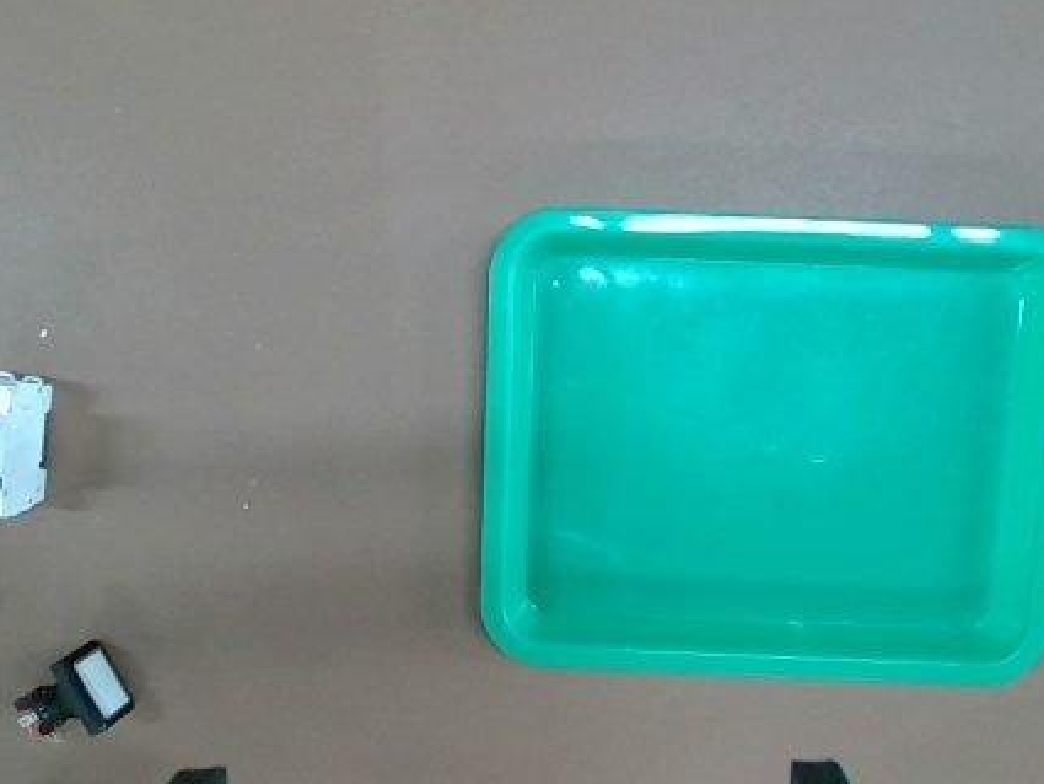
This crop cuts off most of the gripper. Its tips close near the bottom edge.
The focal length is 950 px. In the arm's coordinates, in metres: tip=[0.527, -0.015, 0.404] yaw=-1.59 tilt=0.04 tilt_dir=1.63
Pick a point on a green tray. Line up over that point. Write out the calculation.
Green tray: at (782, 436)
Spot straight below the gripper: (578, 452)
Gap right in the image ≈ 0.120 m
Gap up in the image ≈ 0.008 m
Image right, in the arm's axes = (cos(yaw), sin(yaw)) = (cos(-1.59), sin(-1.59)) = (-0.019, -1.000)
Image up, in the arm's axes = (-sin(yaw), cos(yaw)) = (1.000, -0.019)
Move = gap right · image right + gap up · image up = 0.120 · (-0.019, -1.000) + 0.008 · (1.000, -0.019) = (0.006, -0.120) m
Target = tip + move = (0.527, -0.015) + (0.006, -0.120) = (0.533, -0.135) m
Length of the move = √(0.006² + (-0.120)²) = 0.120 m
Lined up already (within 0.02 m)? 0.120 ≥ 0.02, so no
